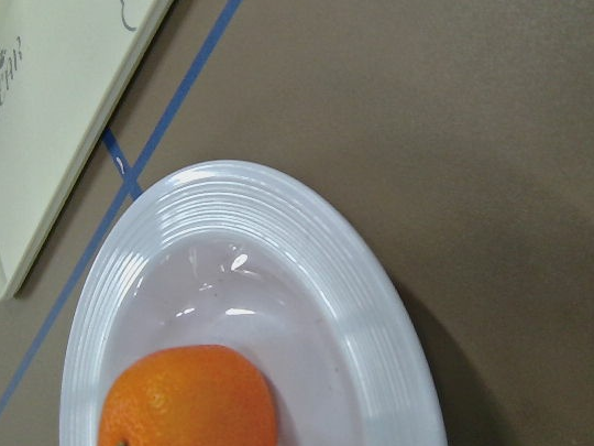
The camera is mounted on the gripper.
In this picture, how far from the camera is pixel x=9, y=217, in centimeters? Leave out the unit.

44.0

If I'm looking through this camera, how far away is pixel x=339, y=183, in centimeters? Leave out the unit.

21.1

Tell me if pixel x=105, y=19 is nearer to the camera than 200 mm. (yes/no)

no

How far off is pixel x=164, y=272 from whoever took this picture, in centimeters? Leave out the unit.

23.7

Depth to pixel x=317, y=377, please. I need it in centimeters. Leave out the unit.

19.0

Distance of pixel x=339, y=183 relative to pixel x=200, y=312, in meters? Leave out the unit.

0.087

